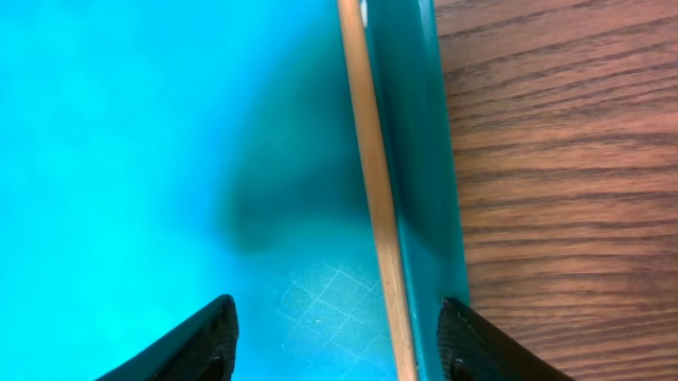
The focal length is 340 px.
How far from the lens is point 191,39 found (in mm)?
95

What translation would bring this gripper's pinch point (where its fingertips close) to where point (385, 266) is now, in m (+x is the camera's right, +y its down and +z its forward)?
(0.016, -0.010, 0.015)

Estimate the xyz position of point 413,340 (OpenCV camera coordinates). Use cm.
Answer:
(2.7, 5.2, 11.8)

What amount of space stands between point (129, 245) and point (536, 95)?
139 mm

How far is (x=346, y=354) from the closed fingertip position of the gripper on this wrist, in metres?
0.041

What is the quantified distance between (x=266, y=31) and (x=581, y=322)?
138mm

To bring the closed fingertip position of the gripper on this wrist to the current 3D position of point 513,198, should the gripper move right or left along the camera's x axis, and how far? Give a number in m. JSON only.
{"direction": "right", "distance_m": 0.055}

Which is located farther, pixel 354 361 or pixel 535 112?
pixel 354 361

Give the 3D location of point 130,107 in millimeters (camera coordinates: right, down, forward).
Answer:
(-62, -25, 103)

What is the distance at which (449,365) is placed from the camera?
0.085 meters

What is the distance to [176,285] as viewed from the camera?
0.400 feet

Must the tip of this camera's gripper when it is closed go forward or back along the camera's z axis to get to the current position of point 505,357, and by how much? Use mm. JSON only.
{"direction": "back", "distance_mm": 34}

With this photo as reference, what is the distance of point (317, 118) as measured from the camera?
103mm

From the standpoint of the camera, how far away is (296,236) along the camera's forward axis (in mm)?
114

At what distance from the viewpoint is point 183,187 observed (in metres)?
0.111

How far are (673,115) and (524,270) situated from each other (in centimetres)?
6.0

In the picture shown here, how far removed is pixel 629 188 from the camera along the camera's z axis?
0.335 ft

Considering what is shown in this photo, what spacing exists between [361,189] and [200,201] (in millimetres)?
52

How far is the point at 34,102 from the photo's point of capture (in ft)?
0.345

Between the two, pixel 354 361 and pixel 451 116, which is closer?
pixel 451 116

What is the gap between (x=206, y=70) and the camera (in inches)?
3.88

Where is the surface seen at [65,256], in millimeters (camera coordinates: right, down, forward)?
(-98, 25, 123)

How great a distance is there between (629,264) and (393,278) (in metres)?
0.076

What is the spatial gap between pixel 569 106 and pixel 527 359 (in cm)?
7.2

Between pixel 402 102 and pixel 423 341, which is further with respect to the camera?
pixel 423 341
